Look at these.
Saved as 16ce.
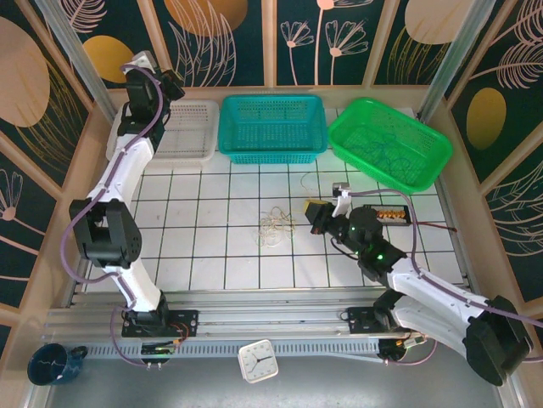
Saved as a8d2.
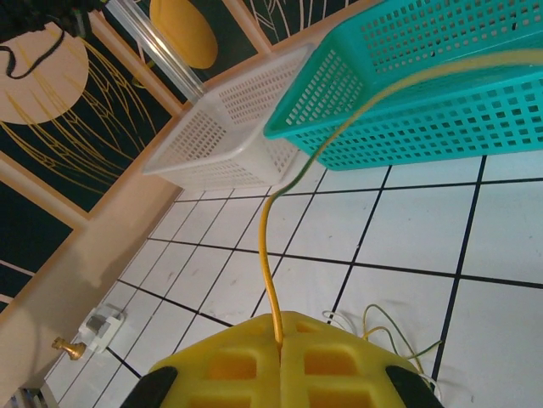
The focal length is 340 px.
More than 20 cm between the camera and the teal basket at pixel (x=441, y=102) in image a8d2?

yes

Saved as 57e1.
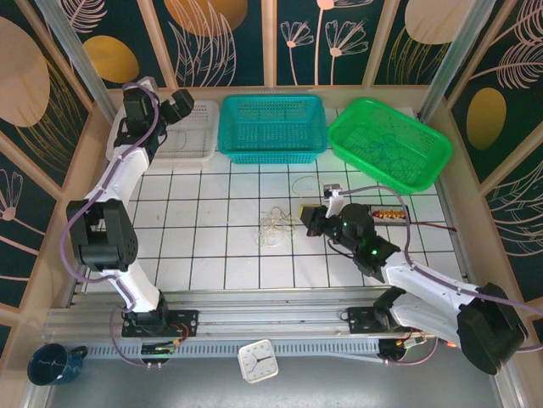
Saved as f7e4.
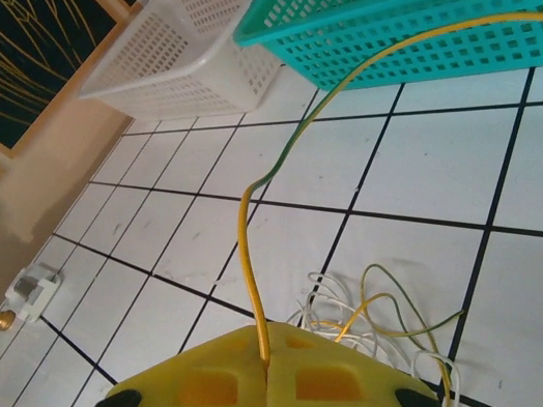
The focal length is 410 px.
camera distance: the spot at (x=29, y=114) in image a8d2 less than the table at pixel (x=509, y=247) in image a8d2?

no

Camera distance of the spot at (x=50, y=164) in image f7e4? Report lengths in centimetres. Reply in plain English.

Roughly 69.4 cm.

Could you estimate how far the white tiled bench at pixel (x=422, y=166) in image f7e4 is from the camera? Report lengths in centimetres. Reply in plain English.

Looks like 30.7 cm.

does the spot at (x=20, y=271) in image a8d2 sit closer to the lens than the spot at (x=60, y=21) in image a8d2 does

no

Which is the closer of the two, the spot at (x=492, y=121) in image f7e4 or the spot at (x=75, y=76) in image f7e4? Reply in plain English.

the spot at (x=492, y=121) in image f7e4

